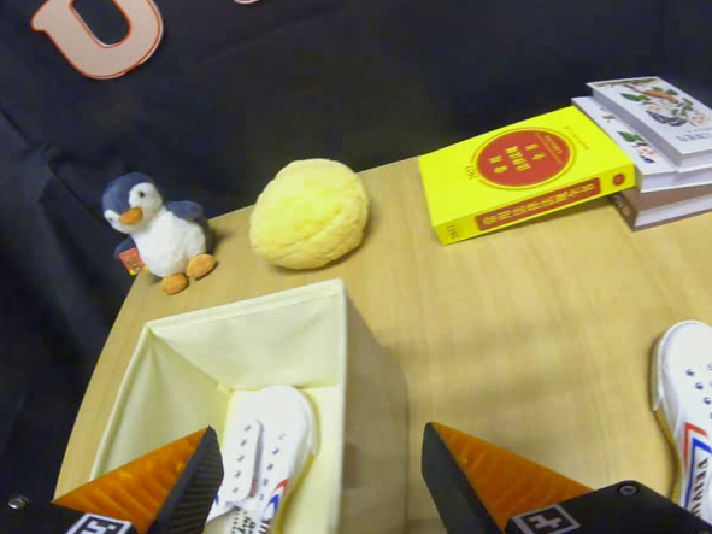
Operator: What distance is pixel <92, 100> from the camera at in millimeters? No need to be exact.
Robot: 664mm
Operator: What's the distance from my viewpoint to the wooden table seen at <545, 330> in millimeters? No need to be exact.
Robot: 350mm
Operator: What's the distance to the storage box seen at <365, 451> from the camera position in millimeters? No need to be exact.
Robot: 203mm
Operator: Is pixel <480, 1> or is pixel <457, 420> the farther one from the camera?
Robot: pixel <480, 1>
Operator: Depth reading at pixel <569, 415> in millimeters? No need to be exact.
Robot: 280mm
Operator: How far into the scene is pixel <270, 233>, counting from the camera in millimeters? No need to be exact.
Robot: 473mm
